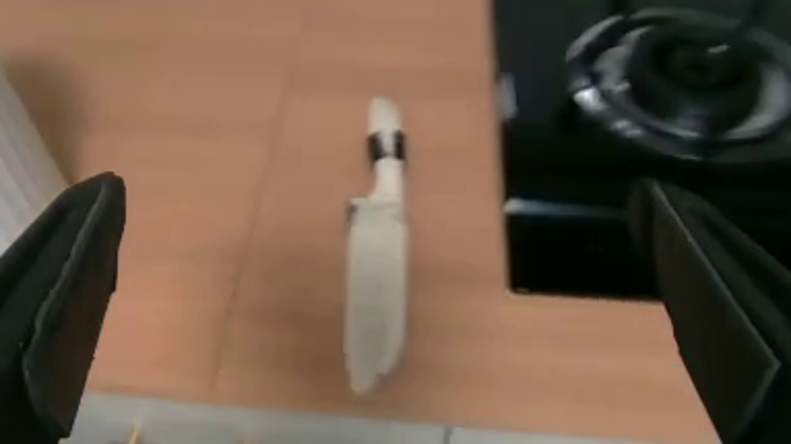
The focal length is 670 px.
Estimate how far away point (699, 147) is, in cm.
53.1
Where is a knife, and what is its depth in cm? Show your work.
Pixel: (378, 215)
Edges: (349, 245), (405, 246)
Span in pixels = √((405 − 349)² + (246 − 245)²) = 56 px
True span ≈ 3.9 cm
Distance = focal length × true span / span in pixels = 670 × 3.9 / 56 = 46.7 cm
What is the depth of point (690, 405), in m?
0.409
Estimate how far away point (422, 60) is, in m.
0.612
